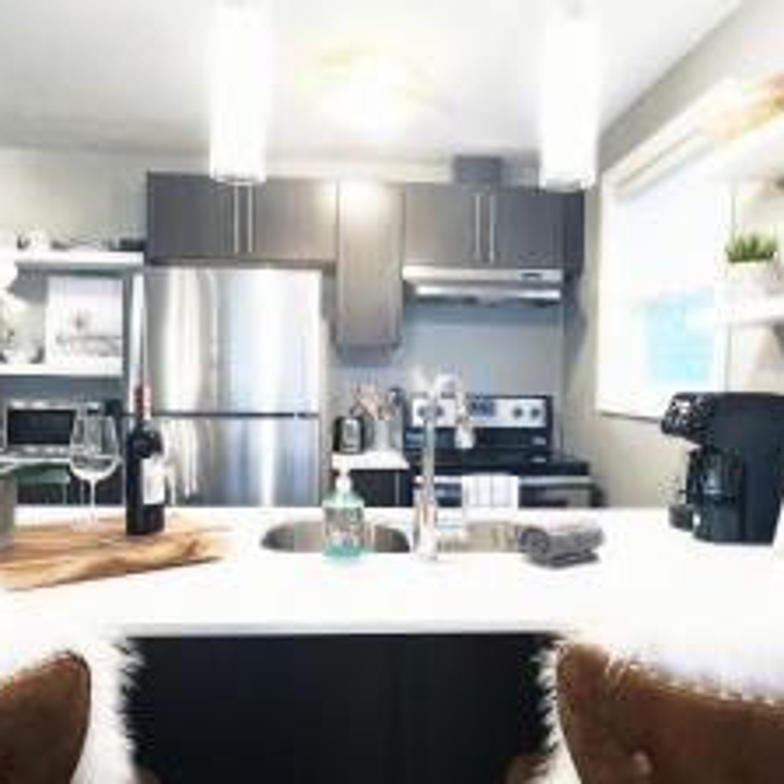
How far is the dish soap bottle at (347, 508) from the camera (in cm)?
145.2
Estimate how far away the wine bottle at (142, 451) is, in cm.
158.7
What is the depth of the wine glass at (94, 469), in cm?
156.2
